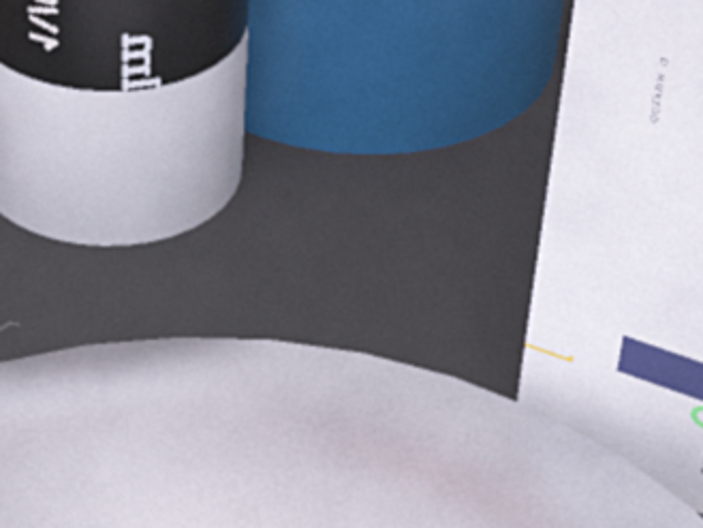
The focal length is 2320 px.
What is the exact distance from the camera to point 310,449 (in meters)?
0.435

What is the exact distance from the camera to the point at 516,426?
438 mm

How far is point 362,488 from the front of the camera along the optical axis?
0.430 metres

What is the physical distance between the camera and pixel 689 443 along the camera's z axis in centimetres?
43.6

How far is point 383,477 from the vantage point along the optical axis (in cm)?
43.2

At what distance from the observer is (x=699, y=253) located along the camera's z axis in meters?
0.411

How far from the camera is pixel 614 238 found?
16.44 inches
